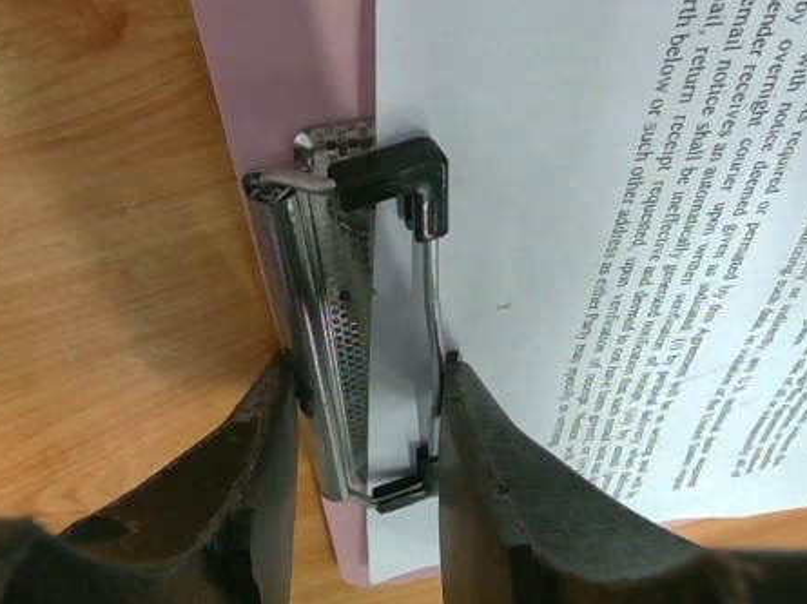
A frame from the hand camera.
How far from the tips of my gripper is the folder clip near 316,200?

Roughly 4.9 cm.

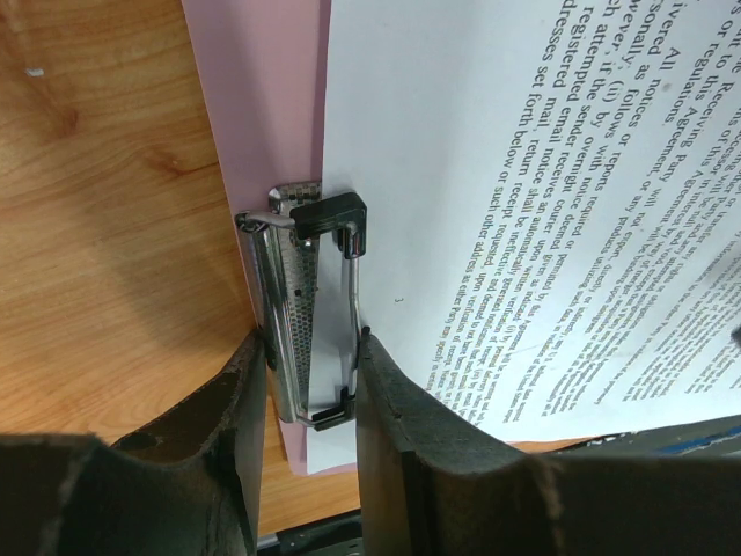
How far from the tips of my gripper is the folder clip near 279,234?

Roughly 4.7 cm.

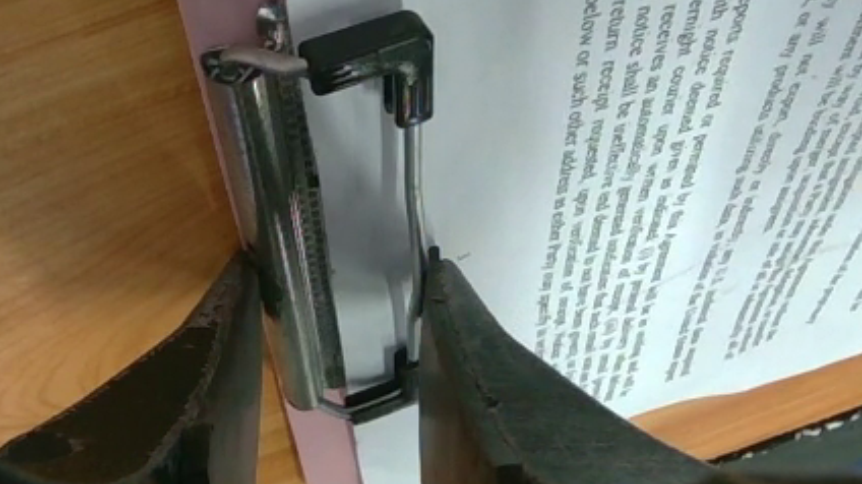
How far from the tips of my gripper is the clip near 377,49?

Roughly 5.3 cm.

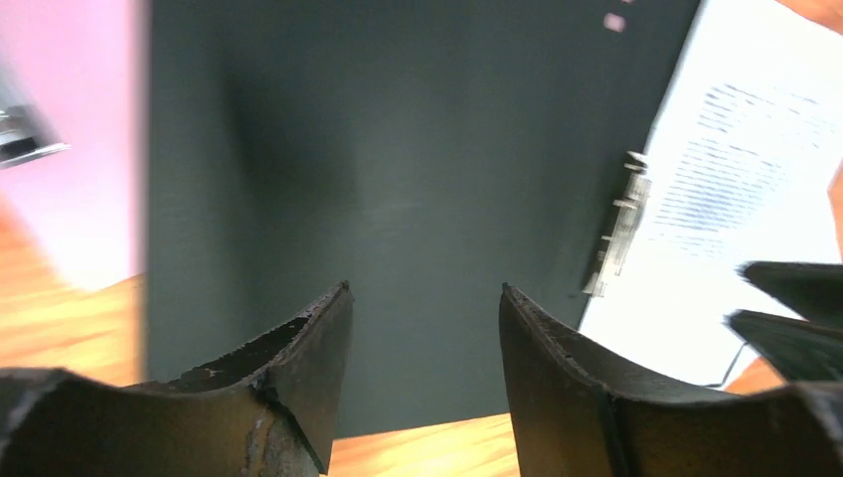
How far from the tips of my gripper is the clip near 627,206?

Roughly 19.7 cm.

